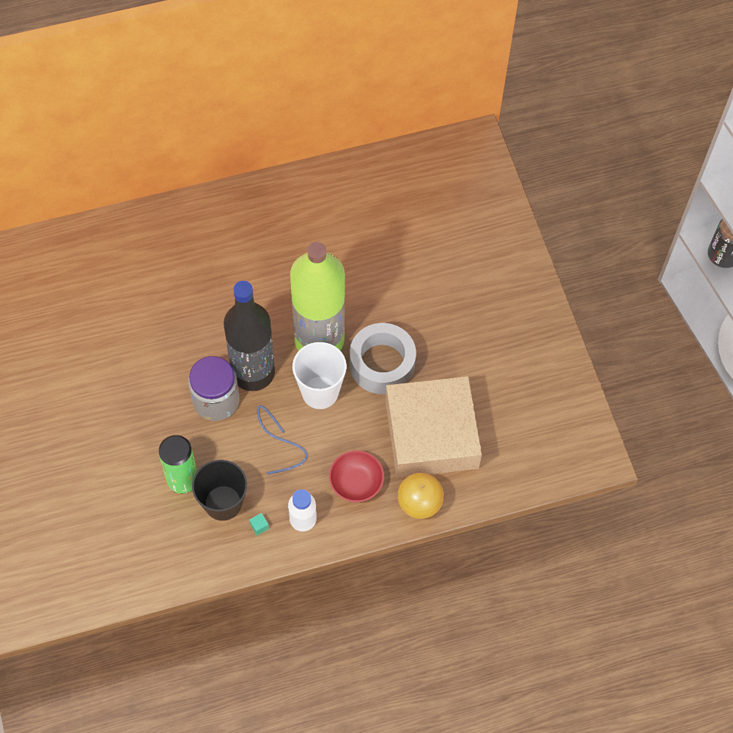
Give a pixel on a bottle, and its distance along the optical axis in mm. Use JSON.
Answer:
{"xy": [249, 340], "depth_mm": 2454}

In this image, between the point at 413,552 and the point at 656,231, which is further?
the point at 656,231

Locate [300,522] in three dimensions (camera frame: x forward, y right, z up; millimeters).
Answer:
(2479, -108, -253)

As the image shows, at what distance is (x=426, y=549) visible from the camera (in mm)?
3185

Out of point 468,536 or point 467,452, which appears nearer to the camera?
point 467,452

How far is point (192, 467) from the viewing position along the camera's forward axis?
2474 mm

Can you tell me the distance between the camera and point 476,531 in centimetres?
320.3

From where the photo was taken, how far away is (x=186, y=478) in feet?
8.15

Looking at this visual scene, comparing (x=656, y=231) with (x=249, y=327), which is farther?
(x=656, y=231)

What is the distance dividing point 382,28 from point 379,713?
4.421 feet

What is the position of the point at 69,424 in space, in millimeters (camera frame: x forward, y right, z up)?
(2594, -506, -99)

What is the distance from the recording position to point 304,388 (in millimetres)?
2523

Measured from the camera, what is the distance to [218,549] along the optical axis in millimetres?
2503

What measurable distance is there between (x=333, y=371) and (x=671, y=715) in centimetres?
105.2

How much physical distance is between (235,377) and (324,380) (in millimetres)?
170

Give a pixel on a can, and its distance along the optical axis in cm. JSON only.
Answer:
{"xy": [177, 463], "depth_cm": 242.5}

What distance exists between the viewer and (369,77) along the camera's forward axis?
2660 mm

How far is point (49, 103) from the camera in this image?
8.104 feet

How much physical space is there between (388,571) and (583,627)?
414mm
